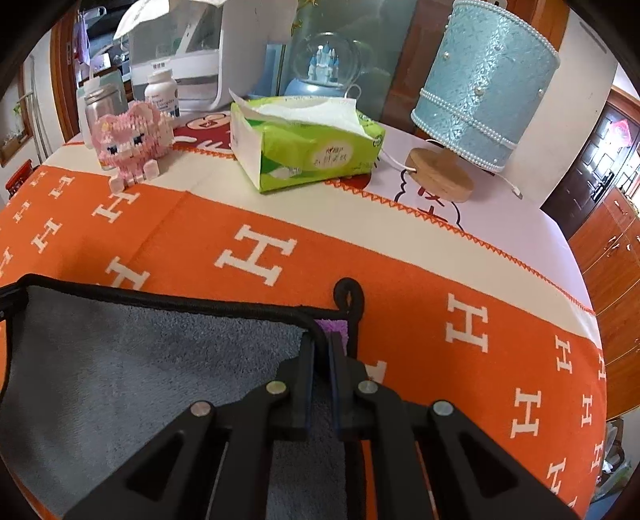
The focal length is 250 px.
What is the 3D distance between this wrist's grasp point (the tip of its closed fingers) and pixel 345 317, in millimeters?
23

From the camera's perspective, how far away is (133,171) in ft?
0.609

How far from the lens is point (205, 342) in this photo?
0.116 metres

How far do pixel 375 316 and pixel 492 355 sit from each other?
11.0cm

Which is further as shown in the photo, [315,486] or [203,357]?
[203,357]

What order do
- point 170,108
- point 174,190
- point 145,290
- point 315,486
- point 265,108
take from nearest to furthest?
point 315,486 → point 145,290 → point 265,108 → point 174,190 → point 170,108

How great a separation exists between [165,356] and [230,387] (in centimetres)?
4.0

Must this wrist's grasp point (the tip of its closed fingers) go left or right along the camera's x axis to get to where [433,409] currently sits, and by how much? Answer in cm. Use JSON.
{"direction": "right", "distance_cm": 3.4}

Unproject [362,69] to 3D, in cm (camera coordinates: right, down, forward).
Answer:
(8.3, -40.6, 35.1)

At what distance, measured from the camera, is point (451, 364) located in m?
0.147

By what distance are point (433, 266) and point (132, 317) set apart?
227mm

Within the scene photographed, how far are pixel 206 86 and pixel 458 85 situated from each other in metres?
0.355

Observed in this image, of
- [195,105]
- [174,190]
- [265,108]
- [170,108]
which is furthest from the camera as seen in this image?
[195,105]

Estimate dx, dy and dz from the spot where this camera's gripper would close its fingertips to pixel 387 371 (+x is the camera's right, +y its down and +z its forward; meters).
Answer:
(0.040, 0.023, 0.011)

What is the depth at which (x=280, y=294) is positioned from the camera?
0.157 meters

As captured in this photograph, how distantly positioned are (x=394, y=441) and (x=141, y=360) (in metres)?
0.127

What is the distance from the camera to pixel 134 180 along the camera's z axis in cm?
19.2

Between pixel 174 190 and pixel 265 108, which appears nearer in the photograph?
pixel 265 108

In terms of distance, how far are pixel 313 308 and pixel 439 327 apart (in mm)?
95

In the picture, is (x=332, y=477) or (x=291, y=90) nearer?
(x=332, y=477)

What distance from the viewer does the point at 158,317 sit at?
117 millimetres

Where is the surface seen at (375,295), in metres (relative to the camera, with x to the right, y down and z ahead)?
(0.039, 0.014, 0.169)

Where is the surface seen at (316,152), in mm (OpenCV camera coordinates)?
(-3, -105, 190)

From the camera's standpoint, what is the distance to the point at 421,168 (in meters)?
0.264

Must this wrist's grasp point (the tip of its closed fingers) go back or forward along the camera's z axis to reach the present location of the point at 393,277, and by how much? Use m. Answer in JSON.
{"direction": "forward", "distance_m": 0.051}

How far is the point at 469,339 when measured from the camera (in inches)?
6.33

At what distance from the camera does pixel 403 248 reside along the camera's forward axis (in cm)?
19.9
